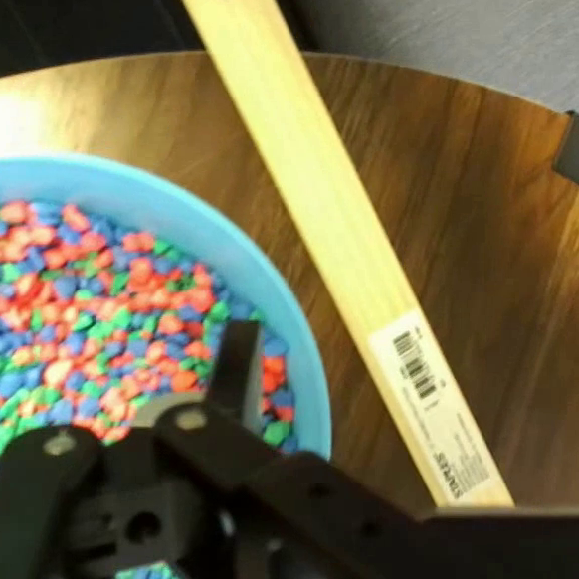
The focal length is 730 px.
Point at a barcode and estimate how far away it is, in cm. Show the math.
Position in the image: (416, 369)
Edge pixels: (400, 334), (428, 396)
Size in pixels = sqrt((428 - 400)^2 + (396 - 334)^2) = 68 px
Real size: about 2.9 cm
Depth = focal length * real size / size in pixels = 730 * 2.9 / 68 = 31.1 cm
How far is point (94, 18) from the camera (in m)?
1.187
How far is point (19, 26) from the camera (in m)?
1.157
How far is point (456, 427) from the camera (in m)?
0.312
